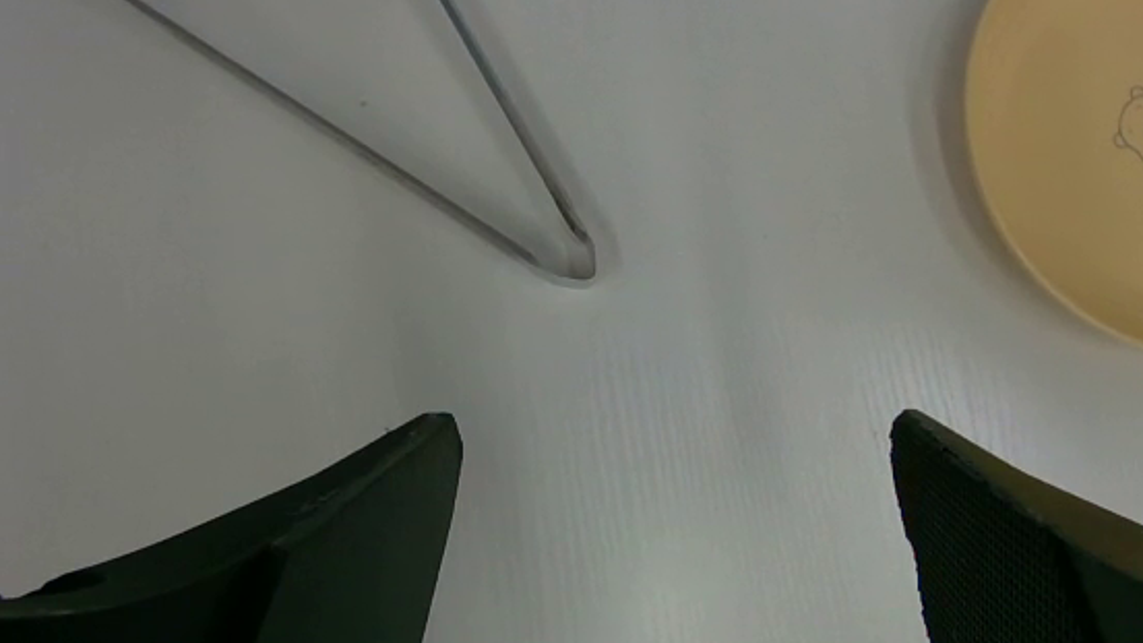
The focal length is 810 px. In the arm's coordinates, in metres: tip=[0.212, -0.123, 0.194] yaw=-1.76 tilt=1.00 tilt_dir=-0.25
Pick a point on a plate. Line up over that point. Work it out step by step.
Plate: pixel (1067, 141)
Where the gripper would land: (637, 430)
Error right in the image ≈ 0.186 m
Error up in the image ≈ 0.123 m
Image right, in the arm's axes = (cos(yaw), sin(yaw)) = (cos(-1.76), sin(-1.76)) = (-0.188, -0.982)
Image up, in the arm's axes = (-sin(yaw), cos(yaw)) = (0.982, -0.188)
Move = error right · image right + error up · image up = 0.186 · (-0.188, -0.982) + 0.123 · (0.982, -0.188) = (0.086, -0.206) m
Target = tip + move = (0.212, -0.123) + (0.086, -0.206) = (0.298, -0.329) m
Length of the move = √(0.086² + (-0.206)²) = 0.223 m
Lined up before the move (within 0.02 m)? 0.223 ≥ 0.02, so no
